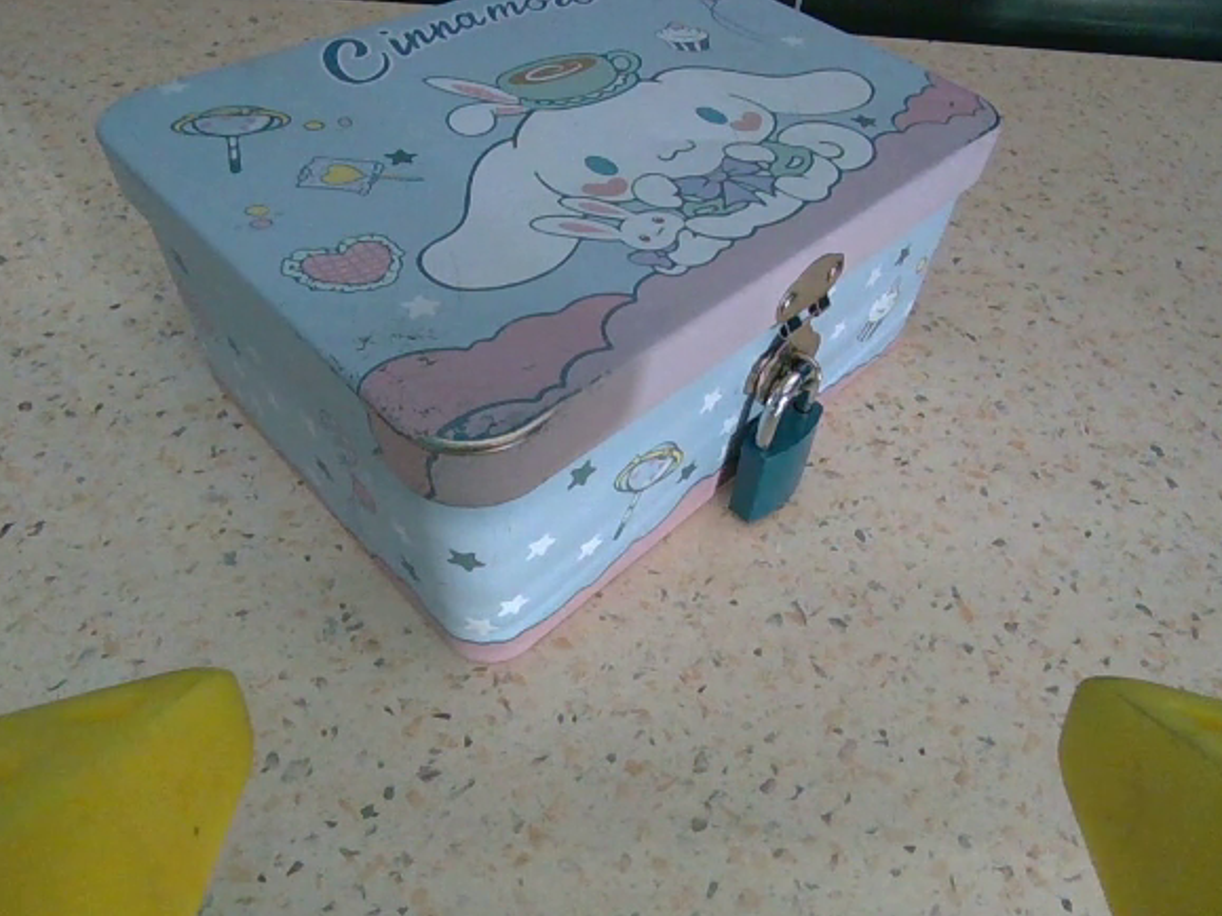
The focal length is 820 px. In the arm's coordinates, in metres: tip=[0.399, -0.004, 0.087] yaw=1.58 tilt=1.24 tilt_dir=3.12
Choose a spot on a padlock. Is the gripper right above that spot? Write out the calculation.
Padlock: pixel (775, 444)
Spot straight below the gripper: (610, 896)
Error right in the picture ≈ 0.033 m
Error up in the picture ≈ 0.089 m
Picture right, in the arm's axes = (cos(yaw), sin(yaw)) = (cos(1.58), sin(1.58)) = (-0.009, 1.000)
Picture up, in the arm's axes = (-sin(yaw), cos(yaw)) = (-1.000, -0.009)
Move = error right × picture right + error up × picture up = 0.033 × (-0.009, 1.000) + 0.089 × (-1.000, -0.009) = (-0.089, 0.032) m
Target = tip + move = (0.399, -0.004) + (-0.089, 0.032) = (0.310, 0.028) m
Distance to move = √((-0.089)² + 0.032²) = 0.095 m
Lined up (within 0.02 m)? 0.095 ≥ 0.02, so no
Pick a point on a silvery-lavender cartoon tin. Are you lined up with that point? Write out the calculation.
Silvery-lavender cartoon tin: pixel (488, 243)
Spot straight below the gripper: (610, 896)
Error right in the picture ≈ -0.031 m
Error up in the picture ≈ 0.087 m
Picture right, in the arm's axes = (cos(yaw), sin(yaw)) = (cos(1.58), sin(1.58)) = (-0.009, 1.000)
Picture up, in the arm's axes = (-sin(yaw), cos(yaw)) = (-1.000, -0.009)
Move = error right × picture right + error up × picture up = -0.031 × (-0.009, 1.000) + 0.087 × (-1.000, -0.009) = (-0.087, -0.032) m
Target = tip + move = (0.399, -0.004) + (-0.087, -0.032) = (0.312, -0.036) m
Distance to move = √((-0.087)² + (-0.032)²) = 0.093 m
Lined up (within 0.02 m)? 0.093 ≥ 0.02, so no
